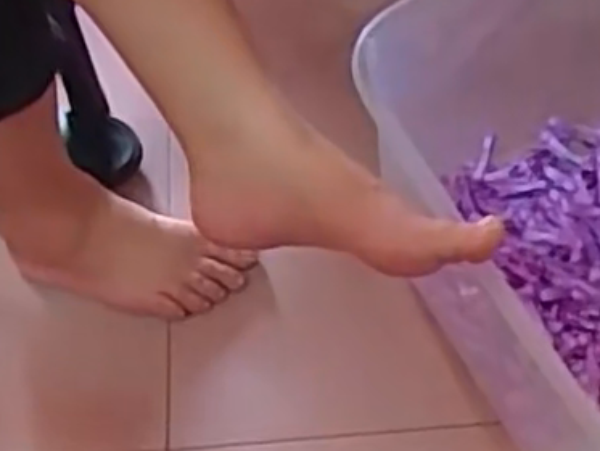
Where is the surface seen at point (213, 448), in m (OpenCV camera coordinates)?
(-0.078, 0.203, 0.911)

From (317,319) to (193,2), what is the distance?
402mm

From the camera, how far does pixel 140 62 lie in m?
0.681

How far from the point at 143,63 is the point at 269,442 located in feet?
1.279

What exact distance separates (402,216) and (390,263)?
0.036 meters

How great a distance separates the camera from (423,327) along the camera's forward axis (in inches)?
37.69

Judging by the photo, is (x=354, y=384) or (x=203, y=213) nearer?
(x=203, y=213)

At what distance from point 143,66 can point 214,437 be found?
378 millimetres

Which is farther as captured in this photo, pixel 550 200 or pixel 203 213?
pixel 550 200

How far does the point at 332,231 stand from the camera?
70.1 cm

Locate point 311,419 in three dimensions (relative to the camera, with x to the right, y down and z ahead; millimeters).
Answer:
(11, 180, 926)

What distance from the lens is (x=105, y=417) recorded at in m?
0.928

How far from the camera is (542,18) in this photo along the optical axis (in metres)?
1.112

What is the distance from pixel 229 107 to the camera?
0.700 m

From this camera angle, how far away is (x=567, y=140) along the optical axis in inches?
40.66

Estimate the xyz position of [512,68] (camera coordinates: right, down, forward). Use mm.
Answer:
(251, -184, 1178)

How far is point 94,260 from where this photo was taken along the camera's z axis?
972 millimetres

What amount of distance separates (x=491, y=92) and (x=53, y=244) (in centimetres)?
54.8

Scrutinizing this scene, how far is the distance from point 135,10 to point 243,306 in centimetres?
39.2

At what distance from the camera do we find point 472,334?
91.9 centimetres

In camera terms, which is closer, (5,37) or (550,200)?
(5,37)
